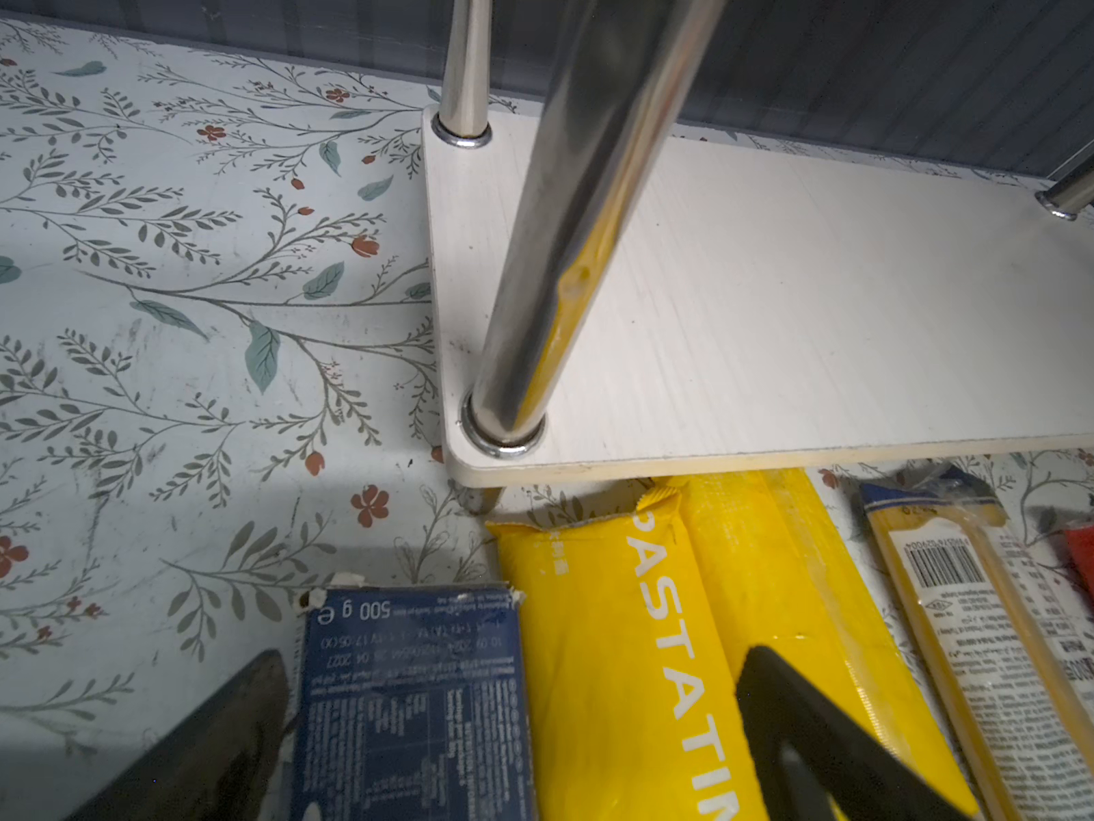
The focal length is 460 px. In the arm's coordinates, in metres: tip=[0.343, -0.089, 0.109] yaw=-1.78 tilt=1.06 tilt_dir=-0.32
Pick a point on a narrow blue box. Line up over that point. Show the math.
Narrow blue box: at (414, 737)
Going straight down, the gripper lands at: (474, 691)
Offset right in the image ≈ -0.017 m
Offset up in the image ≈ -0.011 m
Image right, in the arm's axes = (cos(yaw), sin(yaw)) = (cos(-1.78), sin(-1.78)) = (-0.208, -0.978)
Image up, in the arm's axes = (-sin(yaw), cos(yaw)) = (0.978, -0.208)
Move = offset right × image right + offset up × image up = -0.017 × (-0.208, -0.978) + (-0.011) × (0.978, -0.208) = (-0.007, 0.019) m
Goal = tip + move = (0.343, -0.089) + (-0.007, 0.019) = (0.336, -0.070) m
Length of the move = √((-0.007)² + 0.019²) = 0.02025 m
Already lined up (within 0.02 m)? 0.02025 ≥ 0.02, so no
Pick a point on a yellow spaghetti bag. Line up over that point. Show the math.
Yellow spaghetti bag: at (638, 737)
Going straight down, the gripper lands at: (474, 691)
Offset right in the image ≈ 0.058 m
Offset up in the image ≈ -0.011 m
Image right, in the arm's axes = (cos(yaw), sin(yaw)) = (cos(-1.78), sin(-1.78)) = (-0.208, -0.978)
Image up, in the arm's axes = (-sin(yaw), cos(yaw)) = (0.978, -0.208)
Move = offset right × image right + offset up × image up = 0.058 × (-0.208, -0.978) + (-0.011) × (0.978, -0.208) = (-0.023, -0.054) m
Goal = tip + move = (0.343, -0.089) + (-0.023, -0.054) = (0.320, -0.143) m
Length of the move = √((-0.023)² + (-0.054)²) = 0.059 m
Already lined up (within 0.02 m)? 0.059 ≥ 0.02, so no
